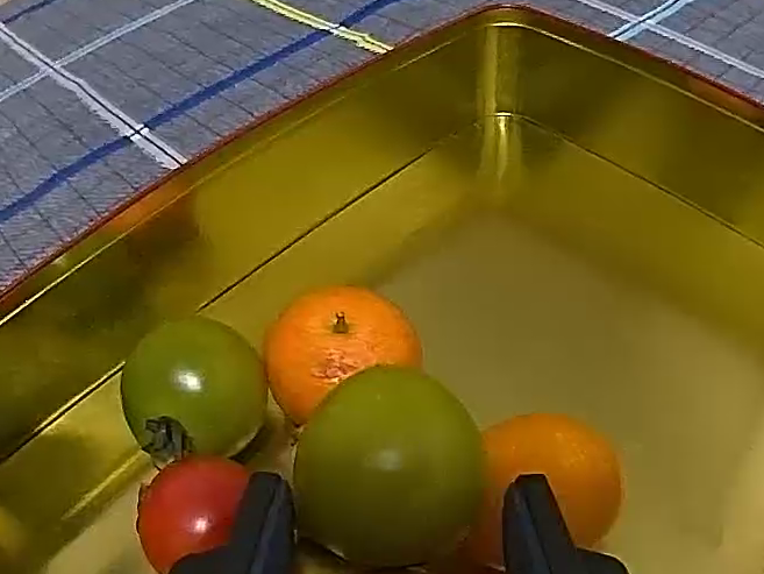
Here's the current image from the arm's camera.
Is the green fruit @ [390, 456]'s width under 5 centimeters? Yes.
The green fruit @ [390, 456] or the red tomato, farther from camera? The red tomato.
